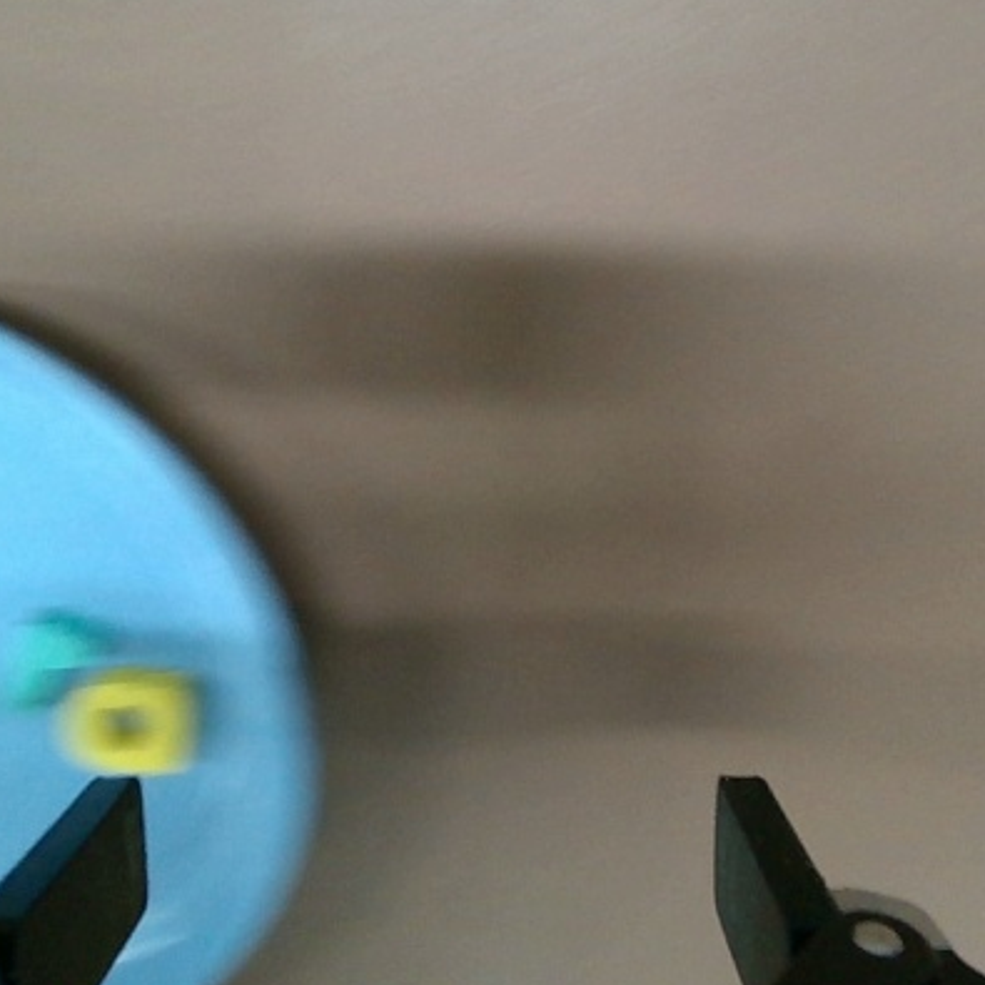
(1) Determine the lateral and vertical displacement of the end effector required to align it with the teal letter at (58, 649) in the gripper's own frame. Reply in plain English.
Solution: Approximately 0.088 meters to the left and 0.009 meters up.
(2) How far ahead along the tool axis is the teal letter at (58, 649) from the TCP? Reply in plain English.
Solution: Roughly 0.053 meters ahead of the tips.
